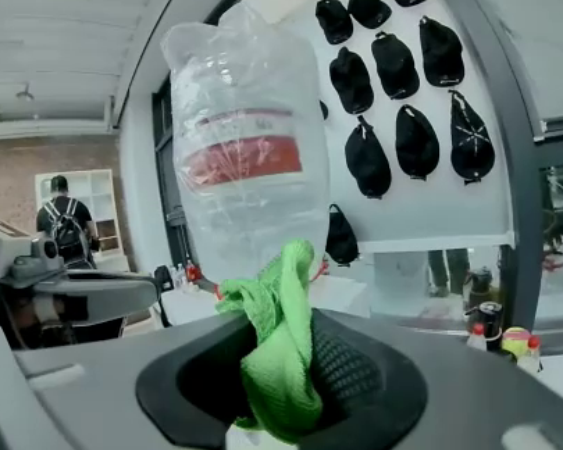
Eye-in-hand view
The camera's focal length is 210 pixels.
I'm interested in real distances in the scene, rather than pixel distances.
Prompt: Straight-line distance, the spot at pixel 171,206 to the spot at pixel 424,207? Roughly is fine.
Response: 2254 mm.

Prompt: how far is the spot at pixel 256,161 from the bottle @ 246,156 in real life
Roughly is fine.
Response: 15 mm.

